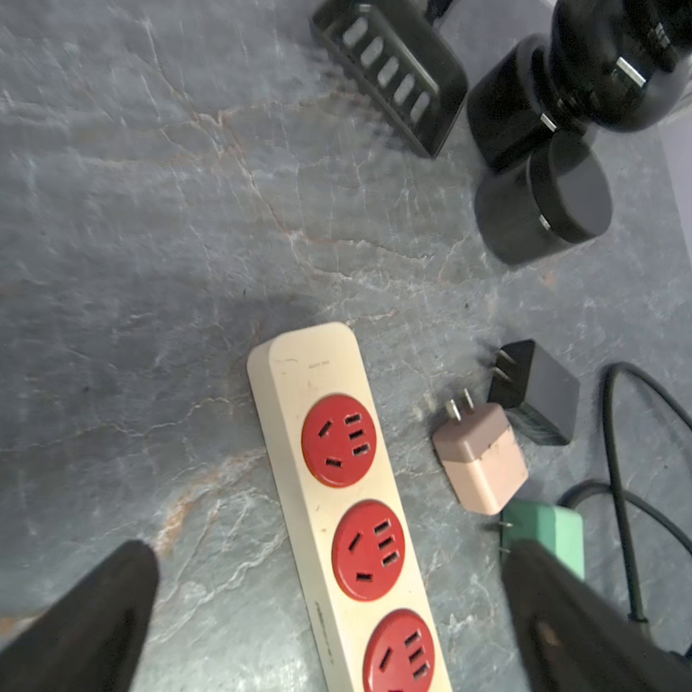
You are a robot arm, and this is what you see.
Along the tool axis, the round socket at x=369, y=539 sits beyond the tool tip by 4.7 centimetres.
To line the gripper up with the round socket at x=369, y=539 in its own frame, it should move 2.0 centimetres right and 5.4 centimetres down.
